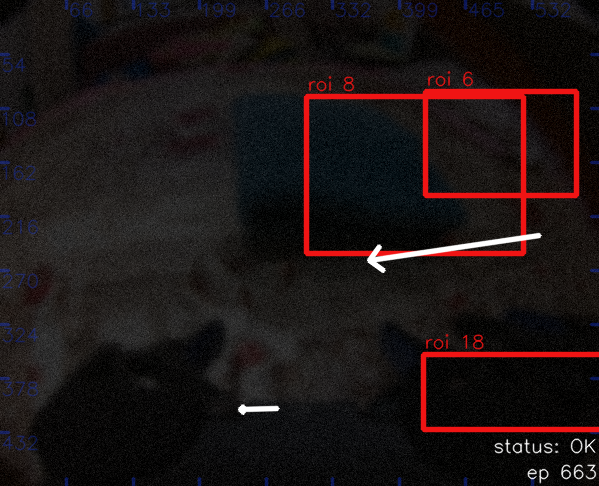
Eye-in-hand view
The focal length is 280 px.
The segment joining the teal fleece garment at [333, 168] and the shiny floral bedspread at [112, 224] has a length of 231 millimetres.
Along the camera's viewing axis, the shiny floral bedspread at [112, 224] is 244 millimetres out.
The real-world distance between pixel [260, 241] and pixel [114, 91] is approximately 1029 millimetres.
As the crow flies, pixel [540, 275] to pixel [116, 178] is 568 millimetres.
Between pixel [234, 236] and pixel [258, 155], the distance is 76 millimetres.
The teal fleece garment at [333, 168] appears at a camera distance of 237 millimetres.
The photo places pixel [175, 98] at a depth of 571 millimetres.
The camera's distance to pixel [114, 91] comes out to 726 millimetres.
